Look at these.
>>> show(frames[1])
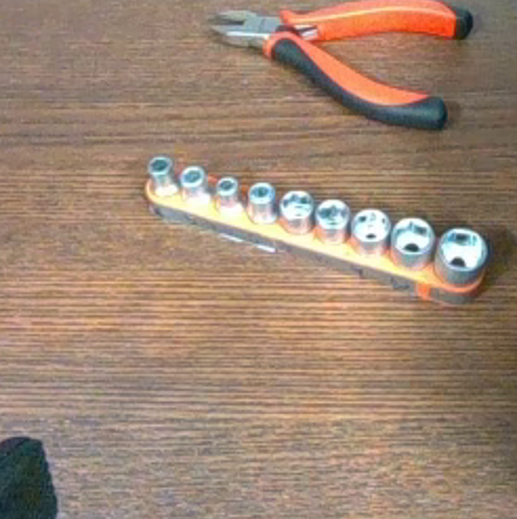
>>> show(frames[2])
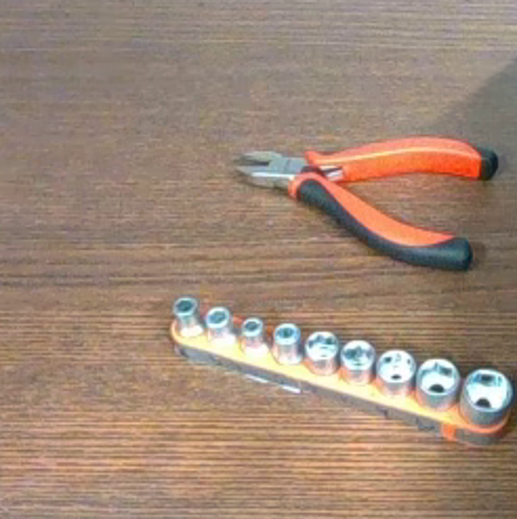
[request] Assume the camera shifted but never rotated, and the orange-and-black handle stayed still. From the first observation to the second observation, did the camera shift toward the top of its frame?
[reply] yes
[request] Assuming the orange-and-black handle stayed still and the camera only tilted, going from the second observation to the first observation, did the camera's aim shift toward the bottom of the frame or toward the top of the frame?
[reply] toward the bottom of the frame
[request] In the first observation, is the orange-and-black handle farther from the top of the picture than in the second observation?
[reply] no
